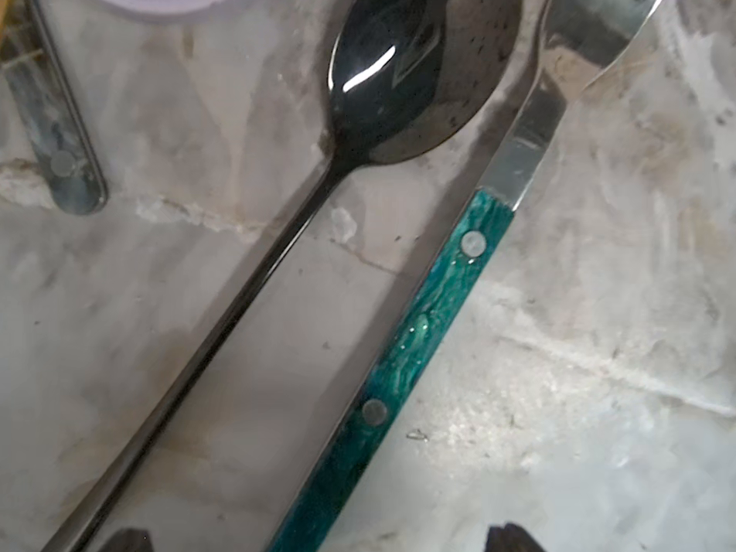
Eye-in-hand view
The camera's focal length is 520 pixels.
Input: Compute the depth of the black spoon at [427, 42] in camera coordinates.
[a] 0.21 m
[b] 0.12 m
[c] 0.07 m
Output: b
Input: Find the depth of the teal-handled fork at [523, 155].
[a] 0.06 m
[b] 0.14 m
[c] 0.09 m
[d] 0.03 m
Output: b
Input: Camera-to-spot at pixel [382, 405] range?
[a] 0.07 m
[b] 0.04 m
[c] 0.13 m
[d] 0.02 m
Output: c
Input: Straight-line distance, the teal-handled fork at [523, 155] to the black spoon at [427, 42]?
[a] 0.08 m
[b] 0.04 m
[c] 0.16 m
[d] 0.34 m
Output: b
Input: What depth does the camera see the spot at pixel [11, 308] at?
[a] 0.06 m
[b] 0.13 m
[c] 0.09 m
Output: b
